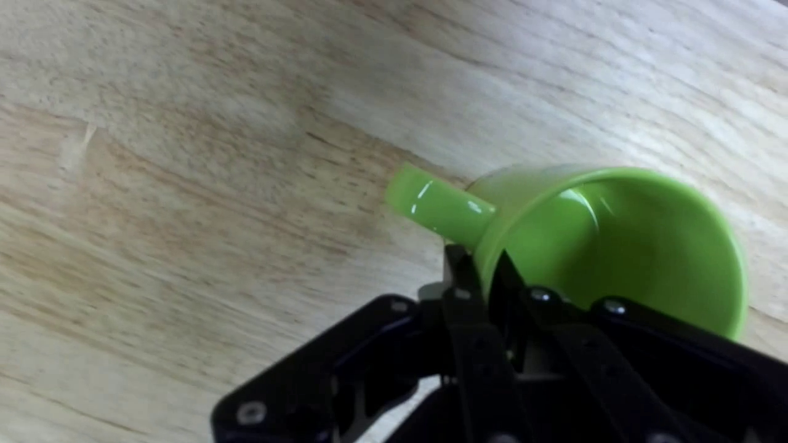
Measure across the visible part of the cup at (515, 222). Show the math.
Real span: about 12.4 cm
Edge pixels: (385, 199), (746, 264)
Span in pixels = sqrt((746 - 385)^2 + (264 - 199)^2) = 367 px
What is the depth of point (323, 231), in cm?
23.3
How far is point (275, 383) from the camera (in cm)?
9.2
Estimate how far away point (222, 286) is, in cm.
23.6
